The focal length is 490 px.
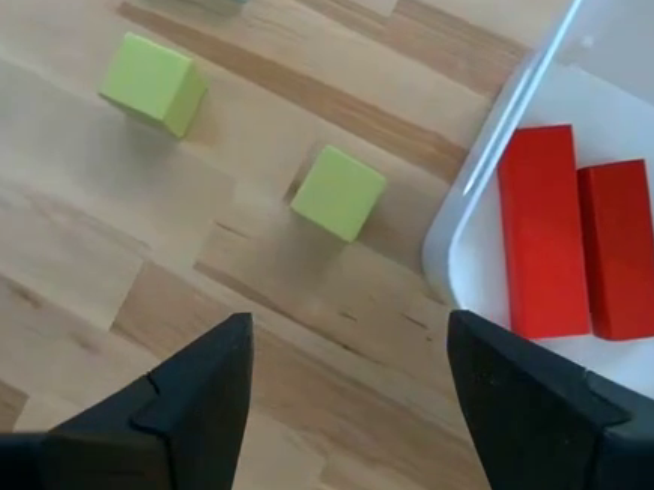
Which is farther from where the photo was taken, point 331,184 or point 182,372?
point 331,184

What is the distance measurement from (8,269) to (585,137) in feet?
0.933

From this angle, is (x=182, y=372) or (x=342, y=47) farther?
(x=342, y=47)

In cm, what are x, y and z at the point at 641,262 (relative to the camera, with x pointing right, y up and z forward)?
(13.7, -0.8, 21.7)

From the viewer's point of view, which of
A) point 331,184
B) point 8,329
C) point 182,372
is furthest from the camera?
point 8,329

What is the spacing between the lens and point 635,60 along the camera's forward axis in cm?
23.5

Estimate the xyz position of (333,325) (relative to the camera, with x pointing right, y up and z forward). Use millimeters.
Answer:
(3, -39, 237)

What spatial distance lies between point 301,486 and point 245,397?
0.162 m

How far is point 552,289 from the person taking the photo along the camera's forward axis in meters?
0.214

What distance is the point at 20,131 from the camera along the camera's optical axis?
0.232 metres

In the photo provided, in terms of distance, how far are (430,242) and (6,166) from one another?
206 mm

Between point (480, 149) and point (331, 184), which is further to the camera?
point (480, 149)

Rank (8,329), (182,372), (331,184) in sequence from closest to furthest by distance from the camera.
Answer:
(182,372) < (331,184) < (8,329)

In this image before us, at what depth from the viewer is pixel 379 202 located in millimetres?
238

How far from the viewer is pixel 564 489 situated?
66 mm

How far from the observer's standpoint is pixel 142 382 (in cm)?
7.2

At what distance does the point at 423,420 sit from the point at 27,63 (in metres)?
0.260

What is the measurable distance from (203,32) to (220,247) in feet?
0.348

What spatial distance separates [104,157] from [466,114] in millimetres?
177

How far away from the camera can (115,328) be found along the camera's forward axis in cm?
23.2

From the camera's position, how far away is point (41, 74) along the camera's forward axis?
0.233 metres

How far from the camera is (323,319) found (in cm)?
23.6

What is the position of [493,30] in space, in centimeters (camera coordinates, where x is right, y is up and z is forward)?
(8.2, 10.6, 24.3)
